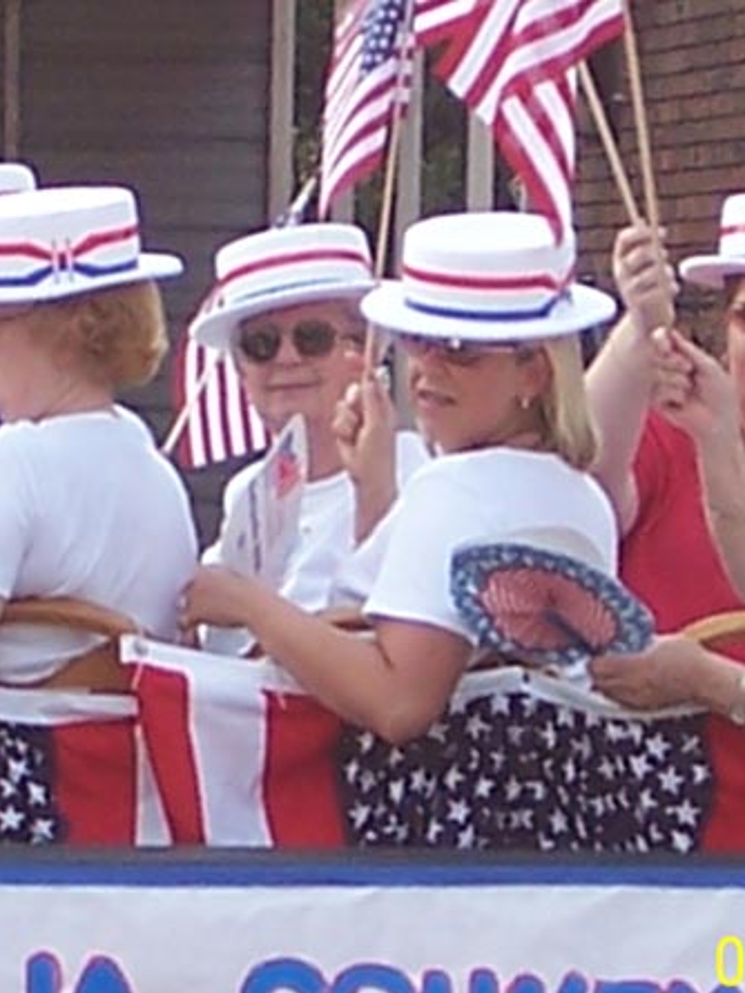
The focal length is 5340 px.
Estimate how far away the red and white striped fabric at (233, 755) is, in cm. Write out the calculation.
Edges: (139, 727), (342, 727)
True size ~ 24.8 cm
Size in the image = 342 - 139 = 203 px
Distance from the camera = focal length * true size / size in the image = 5340 * 24.8 / 203 = 652.4 cm
